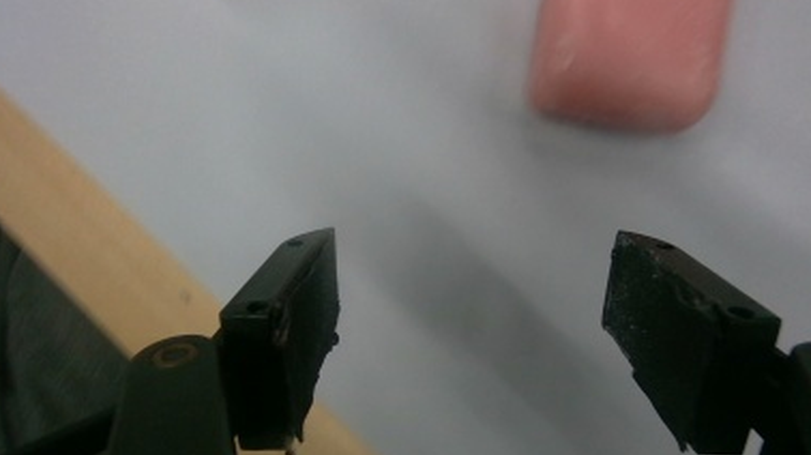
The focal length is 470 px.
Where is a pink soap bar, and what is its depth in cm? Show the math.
Location: (629, 37)
Edge pixels: (533, 57), (719, 57)
Size in pixels = 719 − 533 = 186 px
Physical size ≈ 5.1 cm
Distance from the camera = focal length × physical size ÷ size in pixels = 470 × 5.1 ÷ 186 = 12.9 cm
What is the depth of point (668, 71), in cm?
12.9
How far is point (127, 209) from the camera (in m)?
0.168
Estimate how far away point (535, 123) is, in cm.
16.1
